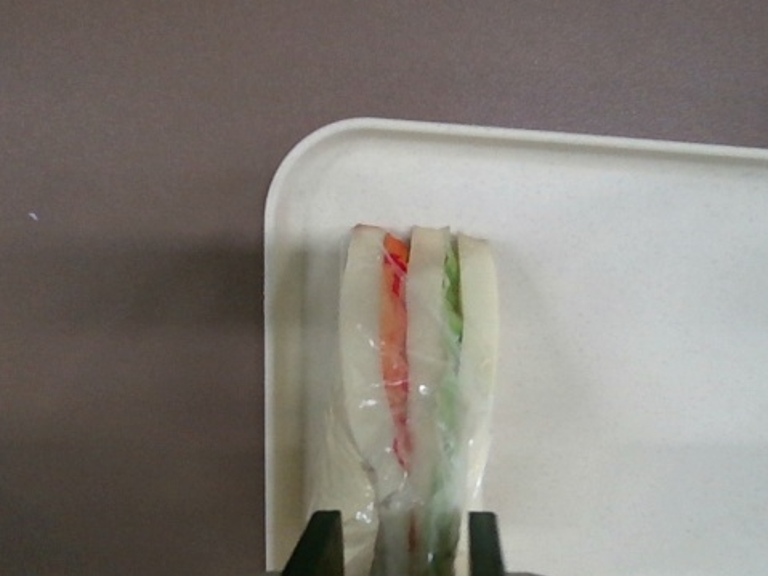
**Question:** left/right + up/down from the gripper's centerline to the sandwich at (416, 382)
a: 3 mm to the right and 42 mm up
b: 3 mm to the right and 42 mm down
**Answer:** a: 3 mm to the right and 42 mm up

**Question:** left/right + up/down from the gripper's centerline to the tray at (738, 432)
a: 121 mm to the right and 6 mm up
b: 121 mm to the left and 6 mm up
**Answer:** a: 121 mm to the right and 6 mm up

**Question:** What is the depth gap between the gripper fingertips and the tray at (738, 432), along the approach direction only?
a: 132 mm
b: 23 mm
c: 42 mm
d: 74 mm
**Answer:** d: 74 mm

